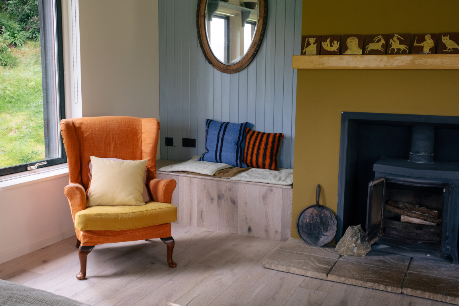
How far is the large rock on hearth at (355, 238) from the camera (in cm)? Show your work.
Endpoints: (335, 247), (370, 247)
Real size: about 23.9 cm
Size in the image = 370 - 335 = 35 px
Focal length: about 390 px
Depth = focal length * real size / size in the image = 390 * 23.9 / 35 = 266.3 cm
